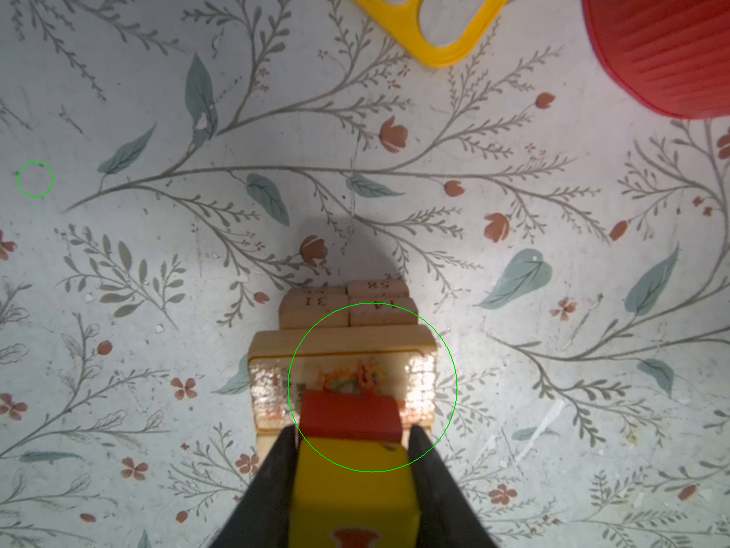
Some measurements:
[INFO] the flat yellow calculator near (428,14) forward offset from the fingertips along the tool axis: 67 millimetres
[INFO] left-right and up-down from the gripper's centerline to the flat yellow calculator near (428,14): Right 27 millimetres / up 108 millimetres
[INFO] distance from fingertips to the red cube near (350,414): 9 millimetres
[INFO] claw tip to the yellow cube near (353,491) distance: 19 millimetres
